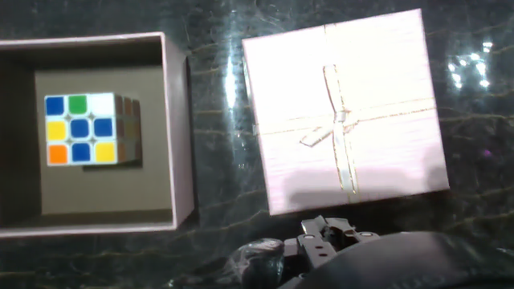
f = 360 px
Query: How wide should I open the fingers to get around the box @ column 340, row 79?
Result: Close to 0.151 m.
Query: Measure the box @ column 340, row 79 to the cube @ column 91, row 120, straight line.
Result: About 0.202 m, straight-line.
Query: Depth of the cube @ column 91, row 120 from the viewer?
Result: 0.285 m from the camera.
